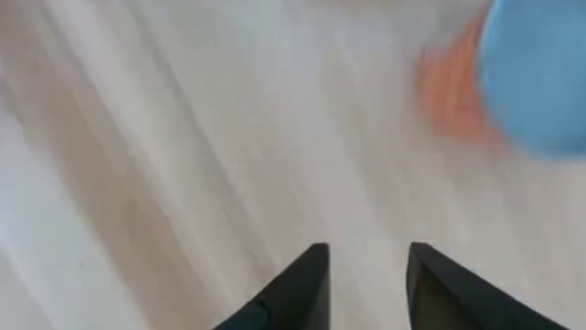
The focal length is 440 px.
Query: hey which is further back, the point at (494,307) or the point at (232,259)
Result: The point at (232,259), I'd say.
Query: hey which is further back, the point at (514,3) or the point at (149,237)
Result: The point at (149,237), I'd say.
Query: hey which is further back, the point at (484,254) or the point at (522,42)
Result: The point at (484,254), I'd say.
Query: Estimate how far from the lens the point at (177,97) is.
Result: 9 inches.
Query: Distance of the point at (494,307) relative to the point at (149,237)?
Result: Just about 8 inches.
